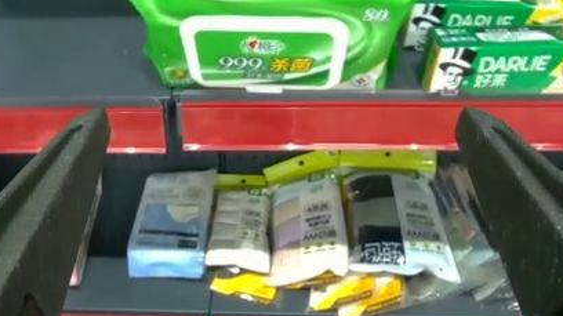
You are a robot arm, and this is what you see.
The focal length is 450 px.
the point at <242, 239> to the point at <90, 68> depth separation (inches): 12.6
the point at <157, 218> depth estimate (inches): 28.7
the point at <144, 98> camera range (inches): 14.6
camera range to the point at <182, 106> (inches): 14.3
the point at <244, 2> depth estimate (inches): 11.5
